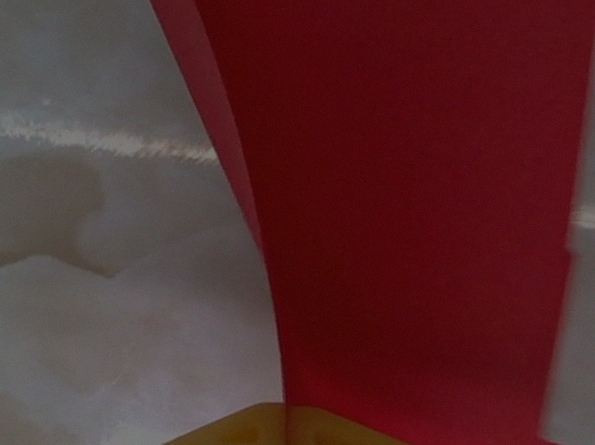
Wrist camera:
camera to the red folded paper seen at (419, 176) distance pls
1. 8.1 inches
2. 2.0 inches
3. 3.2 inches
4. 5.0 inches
4.
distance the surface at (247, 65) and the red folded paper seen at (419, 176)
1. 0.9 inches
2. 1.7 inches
2.
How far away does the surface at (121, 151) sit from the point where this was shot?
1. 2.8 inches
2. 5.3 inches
2.
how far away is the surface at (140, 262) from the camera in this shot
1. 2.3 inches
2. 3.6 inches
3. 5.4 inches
3.
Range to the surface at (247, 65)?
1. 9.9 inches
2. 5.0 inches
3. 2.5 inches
2.
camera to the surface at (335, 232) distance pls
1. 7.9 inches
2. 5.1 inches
2.
